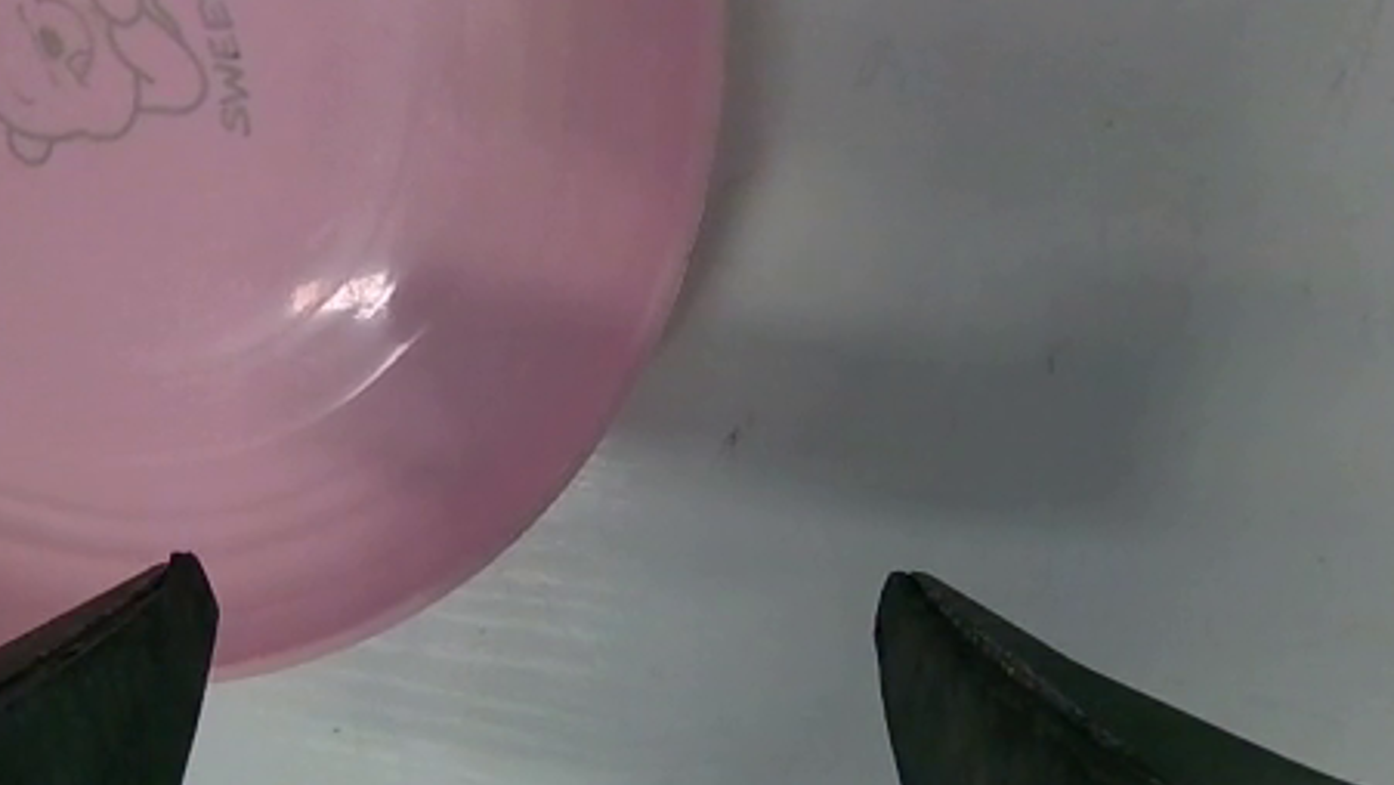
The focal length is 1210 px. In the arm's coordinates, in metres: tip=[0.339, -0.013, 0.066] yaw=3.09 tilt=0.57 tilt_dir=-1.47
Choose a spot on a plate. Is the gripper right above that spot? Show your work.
Plate: pixel (165, 118)
Spot straight below the gripper: (576, 489)
Gap right in the picture ≈ -0.068 m
Gap up in the picture ≈ 0.054 m
Picture right, in the arm's axes = (cos(yaw), sin(yaw)) = (cos(3.09), sin(3.09)) = (-0.999, 0.052)
Picture up, in the arm's axes = (-sin(yaw), cos(yaw)) = (-0.052, -0.999)
Move = gap right × picture right + gap up × picture up = -0.068 × (-0.999, 0.052) + 0.054 × (-0.052, -0.999) = (0.065, -0.057) m
Target = tip + move = (0.339, -0.013) + (0.065, -0.057) = (0.404, -0.070) m
Distance to move = √(0.065² + (-0.057)²) = 0.086 m
Lined up (within 0.02 m)? 0.086 ≥ 0.02, so no
